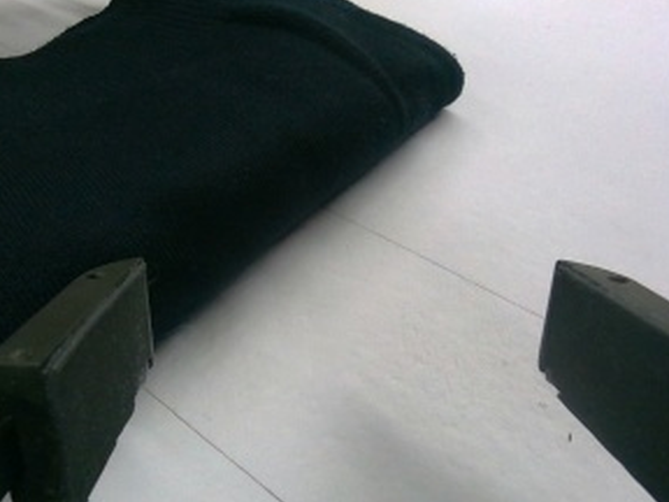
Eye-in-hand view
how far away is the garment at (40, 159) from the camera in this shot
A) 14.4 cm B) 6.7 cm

A

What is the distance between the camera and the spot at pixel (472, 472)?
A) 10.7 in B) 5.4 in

B

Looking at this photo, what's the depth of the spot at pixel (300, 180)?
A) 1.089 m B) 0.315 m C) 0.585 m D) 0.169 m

D

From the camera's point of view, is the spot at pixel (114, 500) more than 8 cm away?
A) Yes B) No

A

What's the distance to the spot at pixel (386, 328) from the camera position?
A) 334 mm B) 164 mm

B

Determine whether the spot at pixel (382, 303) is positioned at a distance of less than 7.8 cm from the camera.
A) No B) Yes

A

